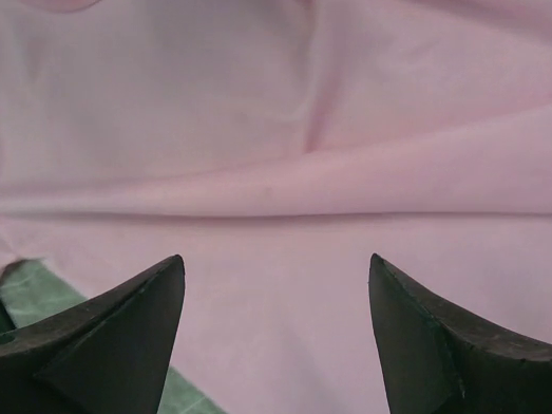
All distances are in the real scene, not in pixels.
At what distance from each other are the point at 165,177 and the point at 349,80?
15.7 cm

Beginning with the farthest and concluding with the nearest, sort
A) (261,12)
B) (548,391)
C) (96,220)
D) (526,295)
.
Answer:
(96,220) > (261,12) > (526,295) > (548,391)

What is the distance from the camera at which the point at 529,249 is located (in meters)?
0.273

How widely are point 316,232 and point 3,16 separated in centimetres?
32.1

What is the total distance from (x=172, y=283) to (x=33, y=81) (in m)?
0.304

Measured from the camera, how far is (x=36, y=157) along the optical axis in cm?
34.9

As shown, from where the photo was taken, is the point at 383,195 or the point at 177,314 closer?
the point at 177,314

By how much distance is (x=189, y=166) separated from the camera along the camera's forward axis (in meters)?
0.322

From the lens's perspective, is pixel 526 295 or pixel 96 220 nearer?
pixel 526 295

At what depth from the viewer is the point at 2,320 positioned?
351 mm

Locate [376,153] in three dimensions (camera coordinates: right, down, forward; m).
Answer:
(0.071, -0.038, 0.294)

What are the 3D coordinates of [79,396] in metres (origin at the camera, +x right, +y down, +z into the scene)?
(-0.037, 0.035, 0.077)

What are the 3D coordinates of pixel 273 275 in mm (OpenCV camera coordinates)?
(-1, 50, 307)

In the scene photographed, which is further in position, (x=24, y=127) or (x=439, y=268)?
(x=24, y=127)

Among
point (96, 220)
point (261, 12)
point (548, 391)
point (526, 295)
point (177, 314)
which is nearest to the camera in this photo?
point (548, 391)

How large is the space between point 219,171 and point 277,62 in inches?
3.60

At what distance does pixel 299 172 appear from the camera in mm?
304

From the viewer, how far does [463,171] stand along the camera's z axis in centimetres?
28.2

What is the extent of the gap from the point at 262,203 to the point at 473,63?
0.581 feet

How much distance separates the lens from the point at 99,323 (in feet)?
0.288

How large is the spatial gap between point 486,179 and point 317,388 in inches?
7.50

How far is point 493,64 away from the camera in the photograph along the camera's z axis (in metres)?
0.280

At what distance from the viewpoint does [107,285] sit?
1.096 feet
